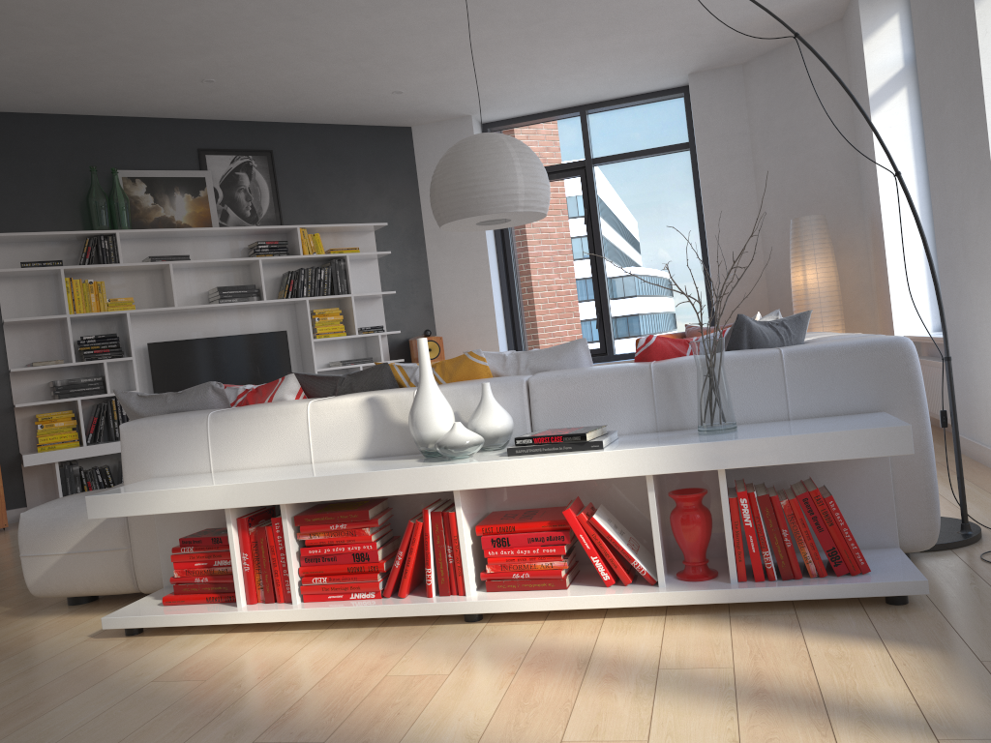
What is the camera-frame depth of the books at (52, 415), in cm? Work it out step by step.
Opposite edges: (35, 417), (74, 414)
Actual size across the view ≈ 28.5 cm
Size in pixels = √((74 - 35)² + (417 - 414)²) = 39 px
Focal length ≈ 860 px
Depth = focal length × actual size / size in pixels = 860 × 28.5 / 39 = 628.5 cm
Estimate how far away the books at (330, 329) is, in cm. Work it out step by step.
Opposite edges: (314, 331), (344, 327)
Actual size across the view ≈ 26.1 cm
Size in pixels = √((344 - 314)² + (331 - 327)²) = 30 px
Depth = focal length × actual size / size in pixels = 860 × 26.1 / 30 = 748.2 cm
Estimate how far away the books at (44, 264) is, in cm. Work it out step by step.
Opposite edges: (20, 264), (62, 263)
Actual size across the view ≈ 30.7 cm
Size in pixels = √((62 - 20)² + (264 - 263)²) = 42 px
Depth = focal length × actual size / size in pixels = 860 × 30.7 / 42 = 628.6 cm
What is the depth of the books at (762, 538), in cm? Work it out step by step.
Opposite edges: (747, 483), (773, 581)
Actual size across the view ≈ 29.9 cm
Size in pixels = √((773 - 747)² + (581 - 483)²) = 101 px
Depth = focal length × actual size / size in pixels = 860 × 29.9 / 101 = 254.6 cm
